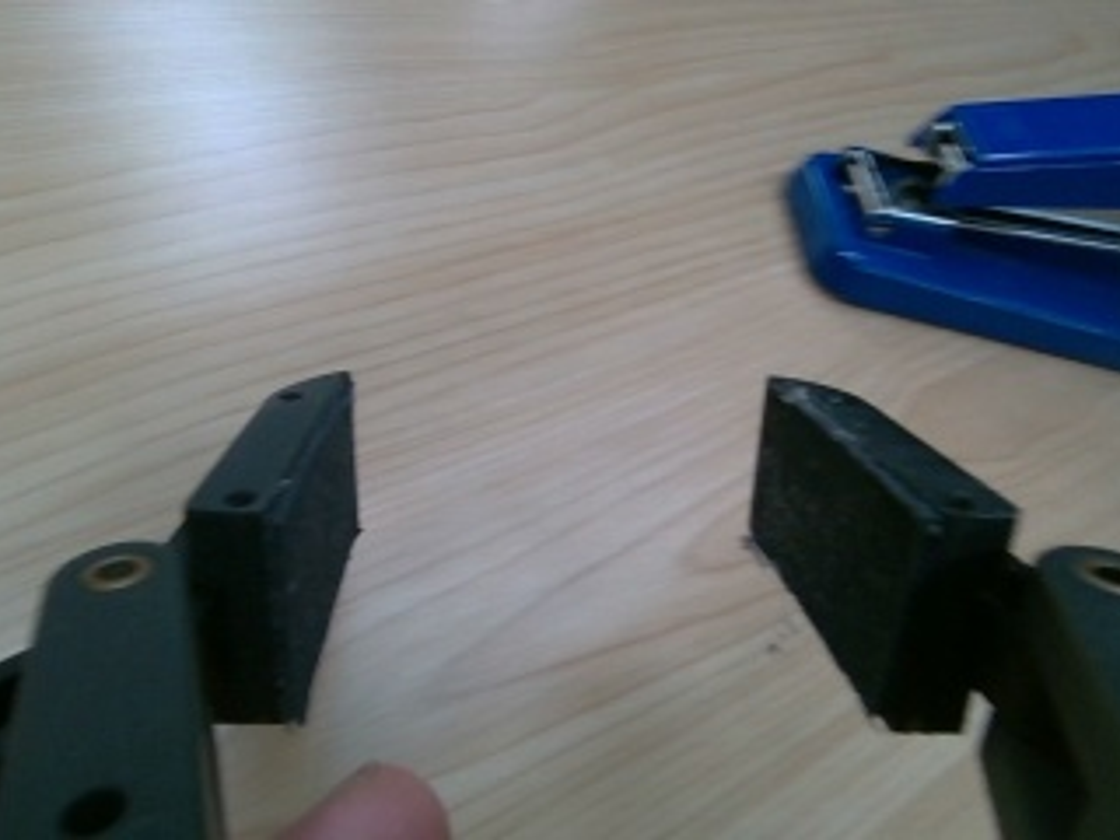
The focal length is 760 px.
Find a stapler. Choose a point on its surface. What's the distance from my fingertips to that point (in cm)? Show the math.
Where the fingertips would meet: pixel (551, 433), depth ≈ 11.2 cm
Stapler: pixel (1030, 239), depth ≈ 18.2 cm
Ahead = object depth - fingertip depth = 18.2 - 11.2 = 7.0 cm
Right of the fingertips ≈ 12.3 cm
Down from the fingertips ≈ -4.6 cm
Distance = √(ahead² + right² + down²) = √(7.0² + 12.3² + (-4.6)²) = 14.9 cm
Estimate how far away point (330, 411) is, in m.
0.087
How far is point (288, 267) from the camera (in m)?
0.153
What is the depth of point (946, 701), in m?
0.072
